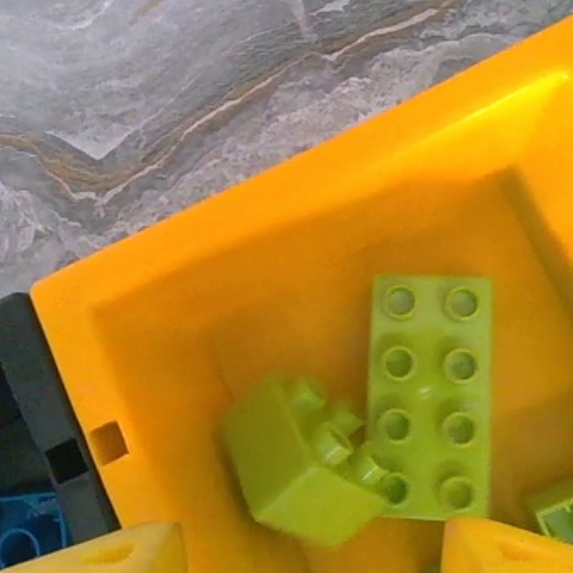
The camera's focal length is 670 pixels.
Approaching the blue lego located at [12, 531] to sweep it apart from the flat yellow-green lego located at [432, 390]: come at it from the right or left, in camera terms?
Right.
With the camera looking straight north, which compass direction, east or west, leads from the flat yellow-green lego located at [432, 390] toward the blue lego located at [12, 531]?
West.
